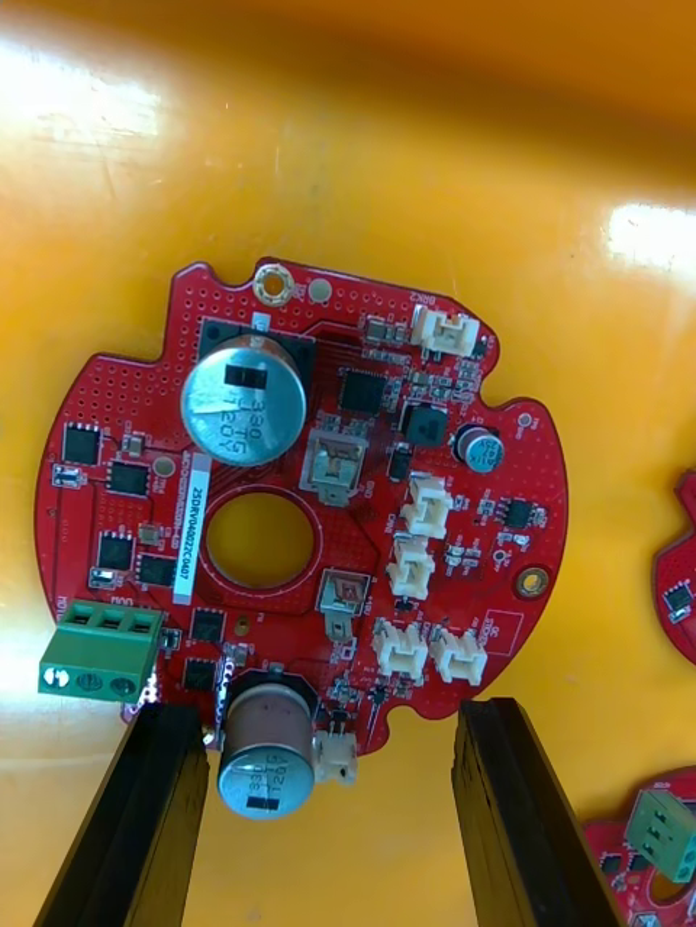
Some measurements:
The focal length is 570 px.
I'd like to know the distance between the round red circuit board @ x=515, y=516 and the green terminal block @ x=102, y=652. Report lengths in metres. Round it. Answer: 0.07 m
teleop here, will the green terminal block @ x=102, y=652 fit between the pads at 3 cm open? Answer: Yes
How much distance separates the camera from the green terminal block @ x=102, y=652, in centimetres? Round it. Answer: 9 cm
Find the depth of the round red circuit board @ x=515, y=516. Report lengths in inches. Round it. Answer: 4 in
